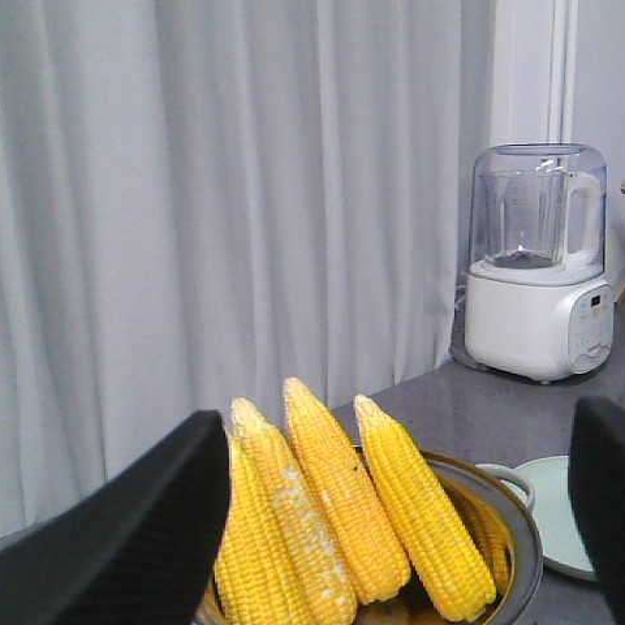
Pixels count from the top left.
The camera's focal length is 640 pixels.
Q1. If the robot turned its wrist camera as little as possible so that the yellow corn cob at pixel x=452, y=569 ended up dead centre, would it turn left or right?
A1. right

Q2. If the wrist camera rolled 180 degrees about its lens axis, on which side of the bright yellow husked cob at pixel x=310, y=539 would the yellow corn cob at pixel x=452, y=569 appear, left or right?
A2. left

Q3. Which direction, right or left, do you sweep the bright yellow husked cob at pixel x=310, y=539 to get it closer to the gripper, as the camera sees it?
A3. right

